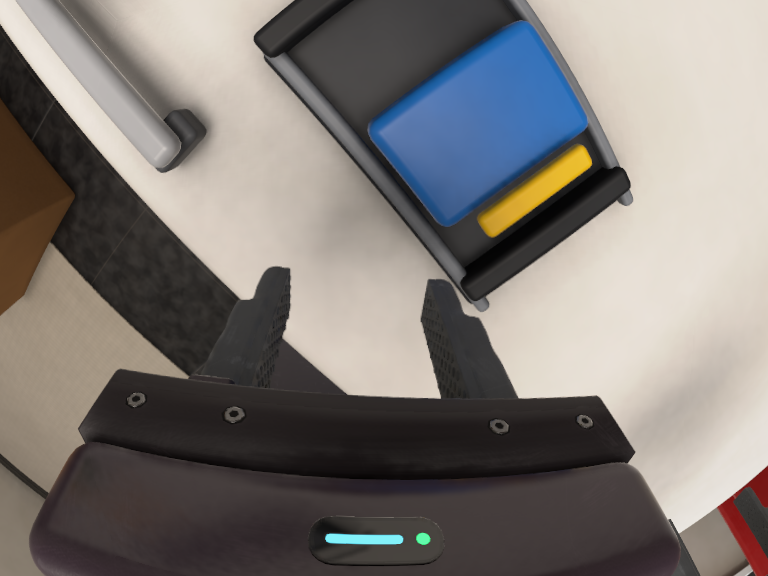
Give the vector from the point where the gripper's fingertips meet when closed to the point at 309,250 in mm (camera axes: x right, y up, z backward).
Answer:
(-30, 23, -52)

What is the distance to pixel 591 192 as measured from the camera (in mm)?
182

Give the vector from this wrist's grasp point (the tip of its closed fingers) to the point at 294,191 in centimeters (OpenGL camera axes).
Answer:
(-3.6, 5.3, -3.6)

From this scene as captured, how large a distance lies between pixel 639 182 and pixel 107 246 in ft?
4.036

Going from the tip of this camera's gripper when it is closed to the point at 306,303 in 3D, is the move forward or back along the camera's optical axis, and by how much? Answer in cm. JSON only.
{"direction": "forward", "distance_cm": 6.7}

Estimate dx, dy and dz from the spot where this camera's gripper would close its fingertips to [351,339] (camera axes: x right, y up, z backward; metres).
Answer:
(-0.009, -0.029, -0.080)

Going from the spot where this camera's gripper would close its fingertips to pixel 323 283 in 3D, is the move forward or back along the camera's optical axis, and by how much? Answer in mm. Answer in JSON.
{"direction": "forward", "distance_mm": 61}

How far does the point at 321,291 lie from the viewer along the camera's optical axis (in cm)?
22.7

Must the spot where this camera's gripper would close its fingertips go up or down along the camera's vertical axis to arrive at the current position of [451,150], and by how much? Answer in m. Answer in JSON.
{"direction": "up", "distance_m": 0.061}

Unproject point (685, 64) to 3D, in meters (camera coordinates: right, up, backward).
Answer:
(0.188, 0.139, -0.168)

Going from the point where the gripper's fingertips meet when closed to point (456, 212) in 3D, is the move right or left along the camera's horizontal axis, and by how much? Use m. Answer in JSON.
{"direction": "right", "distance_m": 0.043}

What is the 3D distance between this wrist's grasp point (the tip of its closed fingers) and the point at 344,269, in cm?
6.1

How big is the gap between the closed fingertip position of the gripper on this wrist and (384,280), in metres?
0.064

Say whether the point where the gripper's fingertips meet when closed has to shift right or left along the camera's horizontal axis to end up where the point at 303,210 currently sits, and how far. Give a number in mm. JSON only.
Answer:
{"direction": "left", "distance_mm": 32}

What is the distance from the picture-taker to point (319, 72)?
0.165 metres

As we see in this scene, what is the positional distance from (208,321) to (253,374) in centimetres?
111.4

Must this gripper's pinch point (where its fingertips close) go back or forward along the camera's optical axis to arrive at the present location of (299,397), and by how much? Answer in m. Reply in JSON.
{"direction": "back", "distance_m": 0.090}

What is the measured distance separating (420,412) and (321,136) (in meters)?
0.156

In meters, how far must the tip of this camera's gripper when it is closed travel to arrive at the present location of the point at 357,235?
0.058

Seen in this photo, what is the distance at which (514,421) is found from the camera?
0.074 meters
